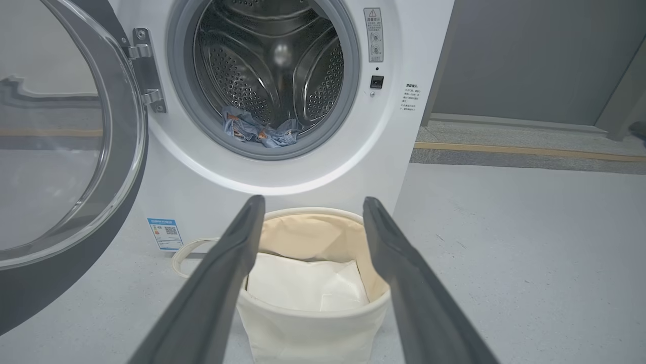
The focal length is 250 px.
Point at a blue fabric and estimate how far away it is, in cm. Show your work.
Position in the image: (243, 128)
Edge pixels: (224, 121), (297, 136)
Size in the image = sqrt((297 - 224)**2 + (136 - 121)**2) = 75 px
Physical size ~ 16.5 cm
Distance = focal length * physical size / size in the image = 250 * 16.5 / 75 = 55.0 cm
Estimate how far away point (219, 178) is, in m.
0.563
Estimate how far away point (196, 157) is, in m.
0.539
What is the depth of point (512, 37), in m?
1.156
